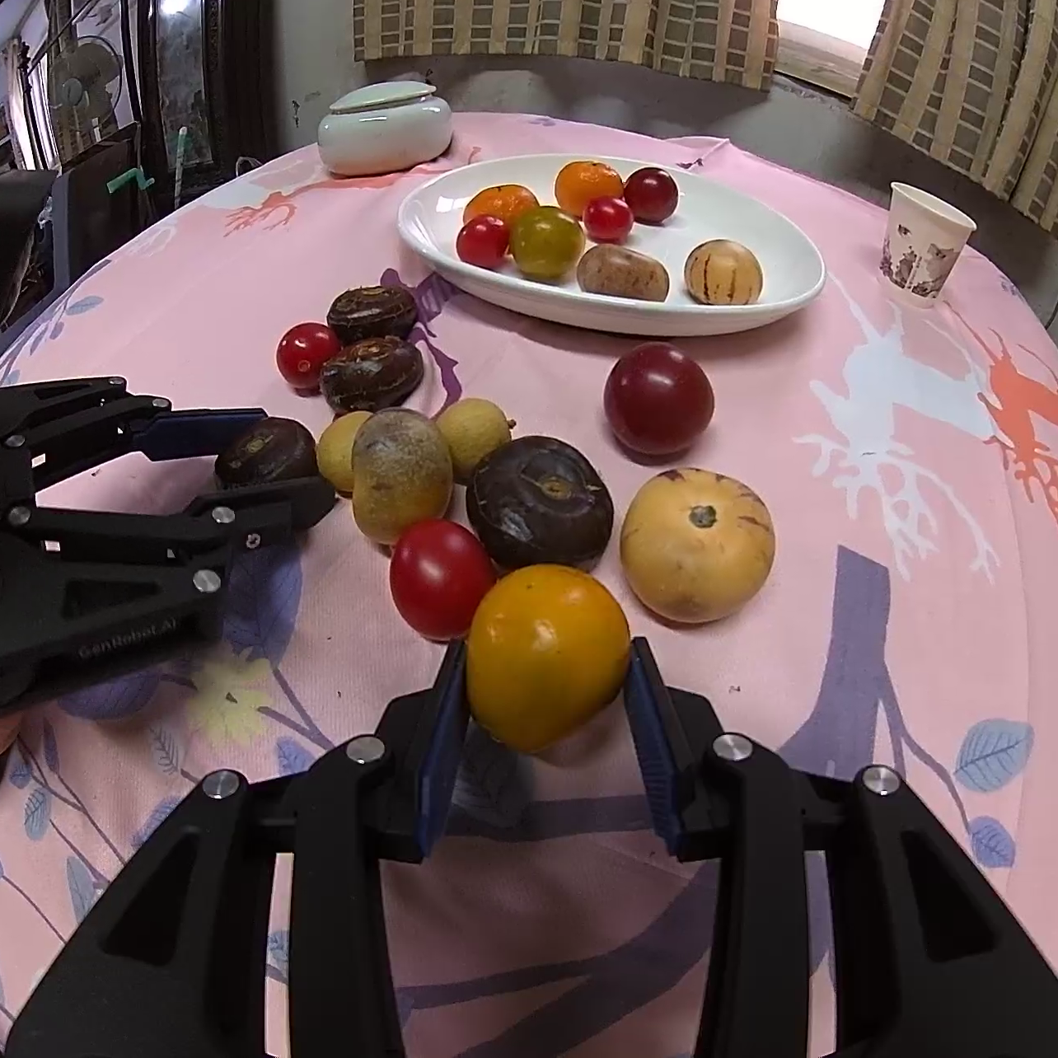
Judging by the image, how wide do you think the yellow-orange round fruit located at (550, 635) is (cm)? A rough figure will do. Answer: 4 centimeters
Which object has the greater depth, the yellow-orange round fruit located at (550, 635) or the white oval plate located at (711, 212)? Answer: The white oval plate
